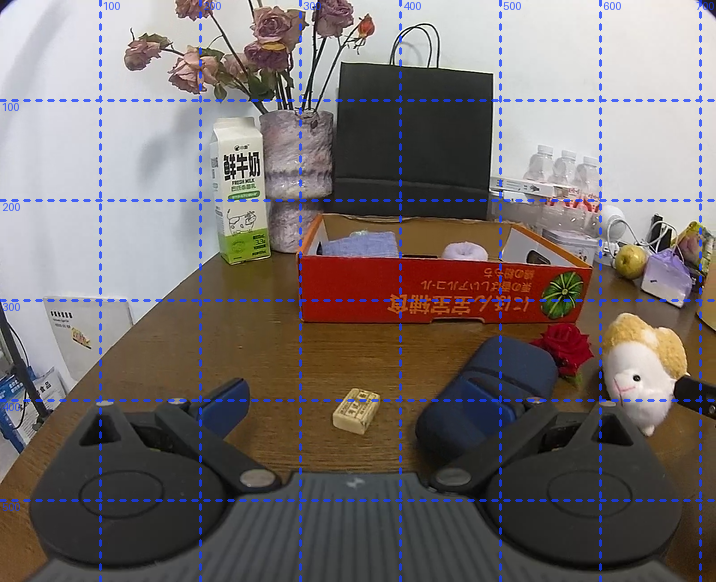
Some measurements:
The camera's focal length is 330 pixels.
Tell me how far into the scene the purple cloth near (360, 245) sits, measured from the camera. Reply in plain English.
Depth: 42.2 centimetres.
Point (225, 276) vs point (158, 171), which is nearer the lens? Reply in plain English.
Point (225, 276) sits closer.
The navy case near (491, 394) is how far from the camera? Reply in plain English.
The camera is 11.6 centimetres from the navy case near (491, 394).
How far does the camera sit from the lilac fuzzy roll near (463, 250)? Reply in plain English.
Depth: 39.5 centimetres.
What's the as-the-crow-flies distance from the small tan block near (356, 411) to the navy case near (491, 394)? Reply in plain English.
Best guess: 11.1 centimetres.
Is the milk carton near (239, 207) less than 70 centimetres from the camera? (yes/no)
yes
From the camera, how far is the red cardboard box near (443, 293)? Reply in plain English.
The red cardboard box near (443, 293) sits about 32.1 centimetres away.
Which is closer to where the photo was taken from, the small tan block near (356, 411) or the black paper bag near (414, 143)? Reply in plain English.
The small tan block, I think.
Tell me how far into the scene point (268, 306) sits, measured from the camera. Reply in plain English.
It's 37.2 centimetres away.
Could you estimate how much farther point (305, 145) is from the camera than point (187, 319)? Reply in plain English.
That's about 13.6 centimetres.
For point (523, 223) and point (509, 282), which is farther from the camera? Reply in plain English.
It's point (523, 223).
